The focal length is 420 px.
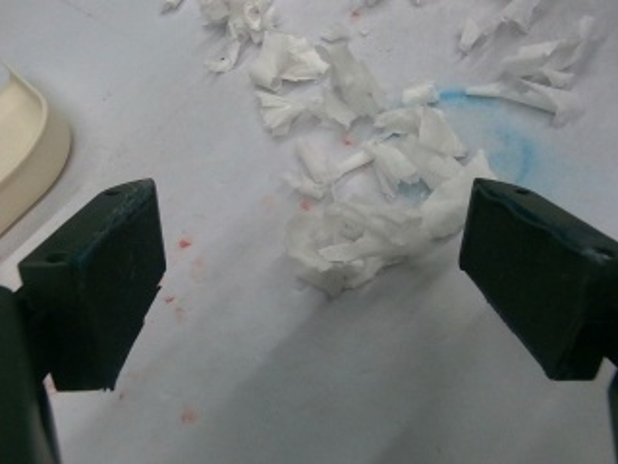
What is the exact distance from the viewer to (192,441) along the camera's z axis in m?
0.118

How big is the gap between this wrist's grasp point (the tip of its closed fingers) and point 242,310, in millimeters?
44

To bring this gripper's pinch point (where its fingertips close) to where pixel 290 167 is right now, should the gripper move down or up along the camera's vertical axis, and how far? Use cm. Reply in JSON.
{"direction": "up", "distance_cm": 1.9}

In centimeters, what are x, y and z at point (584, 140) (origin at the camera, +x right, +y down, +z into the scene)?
(8.4, -2.8, 13.1)

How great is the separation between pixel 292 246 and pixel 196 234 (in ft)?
0.127

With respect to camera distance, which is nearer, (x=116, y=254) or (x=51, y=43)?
(x=116, y=254)

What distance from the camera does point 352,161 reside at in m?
0.149

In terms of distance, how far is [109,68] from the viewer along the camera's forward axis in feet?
0.719

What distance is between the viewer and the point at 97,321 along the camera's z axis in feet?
0.239

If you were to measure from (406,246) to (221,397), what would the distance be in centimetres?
7.1

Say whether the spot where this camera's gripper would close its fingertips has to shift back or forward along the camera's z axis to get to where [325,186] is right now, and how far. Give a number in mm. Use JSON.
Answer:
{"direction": "forward", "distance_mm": 40}

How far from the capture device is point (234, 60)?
19.3 centimetres

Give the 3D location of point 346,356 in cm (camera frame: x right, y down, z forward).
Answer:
(1.0, 3.5, 11.8)

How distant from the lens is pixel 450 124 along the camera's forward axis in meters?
0.146

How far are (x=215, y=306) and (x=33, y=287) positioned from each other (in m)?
0.072

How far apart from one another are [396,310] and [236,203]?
0.069 metres

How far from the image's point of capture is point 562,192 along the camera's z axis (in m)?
0.125

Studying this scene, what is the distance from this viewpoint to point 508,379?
106mm

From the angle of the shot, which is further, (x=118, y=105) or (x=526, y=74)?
(x=118, y=105)

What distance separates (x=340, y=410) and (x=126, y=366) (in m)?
0.071

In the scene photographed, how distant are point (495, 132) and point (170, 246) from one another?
11.9cm

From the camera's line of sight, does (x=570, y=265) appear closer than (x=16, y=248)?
Yes

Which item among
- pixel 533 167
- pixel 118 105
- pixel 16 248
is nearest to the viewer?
pixel 533 167

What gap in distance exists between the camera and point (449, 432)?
104 millimetres

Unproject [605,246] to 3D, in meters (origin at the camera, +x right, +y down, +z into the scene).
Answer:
(0.050, 0.002, 0.072)

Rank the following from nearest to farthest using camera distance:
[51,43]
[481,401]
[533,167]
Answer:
[481,401], [533,167], [51,43]

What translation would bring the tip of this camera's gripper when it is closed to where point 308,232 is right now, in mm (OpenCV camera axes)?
(-1, 5, 30)
